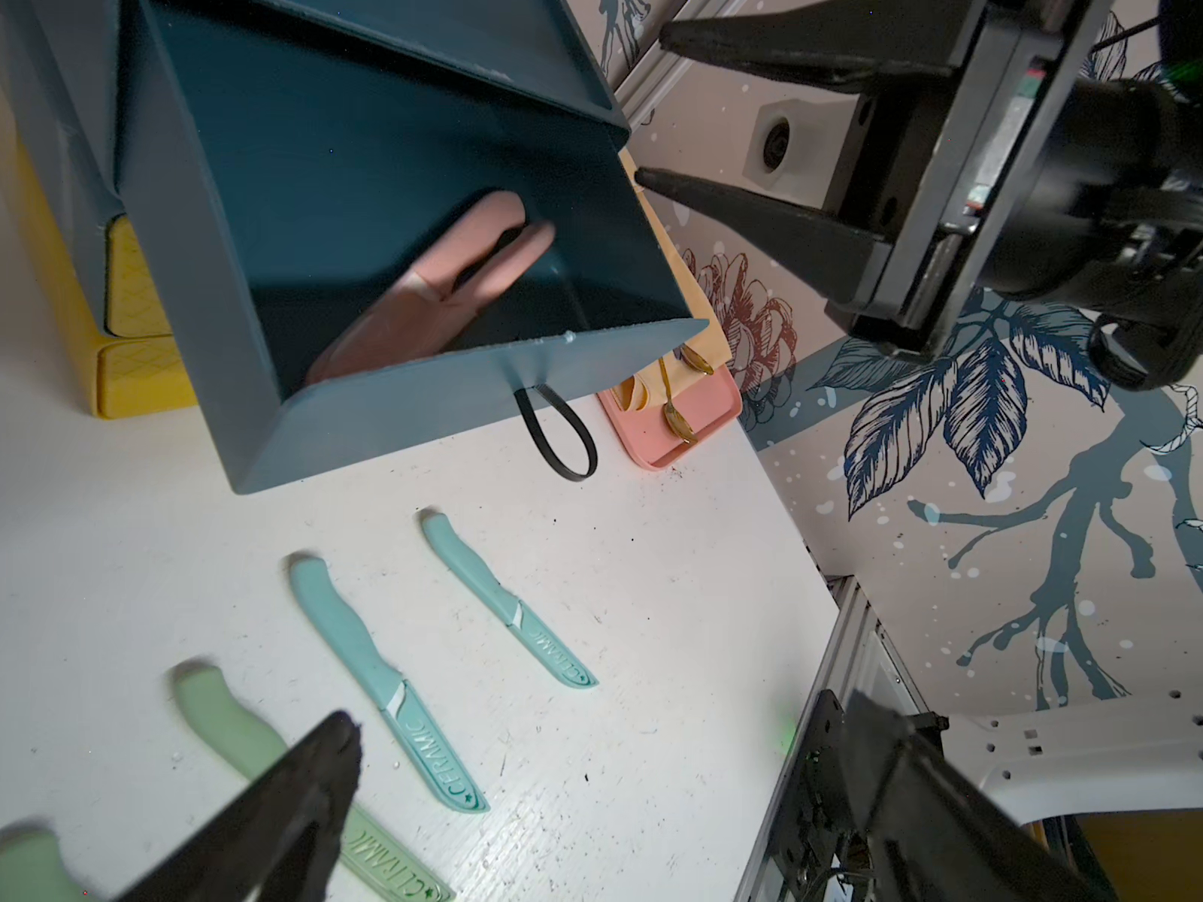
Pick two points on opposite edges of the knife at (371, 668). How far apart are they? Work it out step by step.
True size ≈ 16.9 cm
Edges: (294, 558), (472, 812)
Size in pixels = √((472 − 294)² + (812 − 558)²) = 310 px
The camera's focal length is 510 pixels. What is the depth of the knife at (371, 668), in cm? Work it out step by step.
Depth = focal length × true size ÷ size in pixels = 510 × 16.9 ÷ 310 = 27.8 cm
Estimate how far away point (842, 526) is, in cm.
75.5
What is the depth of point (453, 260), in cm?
20.5
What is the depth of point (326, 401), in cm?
11.5
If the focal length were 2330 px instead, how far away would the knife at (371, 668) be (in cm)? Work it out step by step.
Depth = focal length × true size ÷ size in pixels = 2330 × 16.9 ÷ 310 = 127.0 cm
